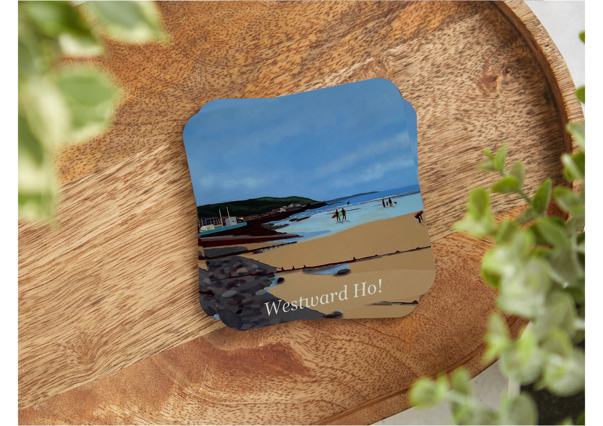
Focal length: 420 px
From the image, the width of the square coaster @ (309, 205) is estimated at 9.5 centimeters.
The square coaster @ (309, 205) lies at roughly 17.8 centimeters from the camera.
